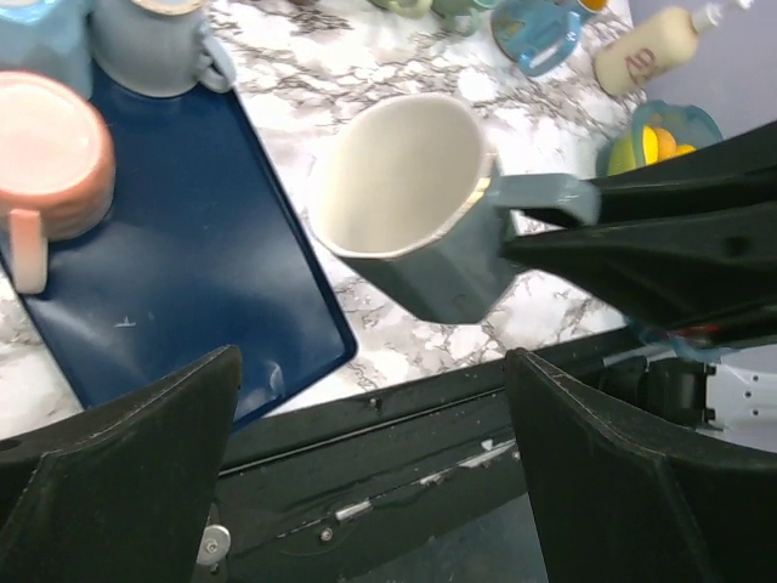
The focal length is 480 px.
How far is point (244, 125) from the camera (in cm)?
42.7
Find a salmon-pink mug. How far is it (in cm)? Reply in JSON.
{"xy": [57, 163], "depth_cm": 27.5}
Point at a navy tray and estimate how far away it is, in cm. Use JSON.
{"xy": [198, 264], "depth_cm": 39.5}
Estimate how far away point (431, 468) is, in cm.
49.1
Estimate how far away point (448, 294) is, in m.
0.211
